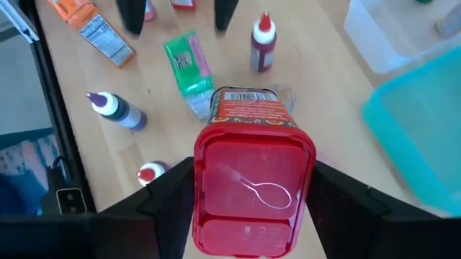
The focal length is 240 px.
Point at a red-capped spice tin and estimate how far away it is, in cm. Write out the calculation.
Position in the image: (255, 150)
Edges: (195, 169), (310, 176)
Apparent size = √((310 - 195)² + (176 - 169)²) = 115 px
Actual size ≈ 4.5 cm
Depth = focal length · actual size / apparent size = 240 · 4.5 / 115 = 9.4 cm
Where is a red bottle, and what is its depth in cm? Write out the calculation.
Position in the image: (263, 34)
Edges: (251, 42), (275, 42)
Apparent size = 275 - 251 = 24 px
Actual size ≈ 3.1 cm
Depth = focal length · actual size / apparent size = 240 · 3.1 / 24 = 31.0 cm
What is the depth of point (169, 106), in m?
0.385
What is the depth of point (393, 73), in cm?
36.5
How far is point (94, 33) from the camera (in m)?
0.321
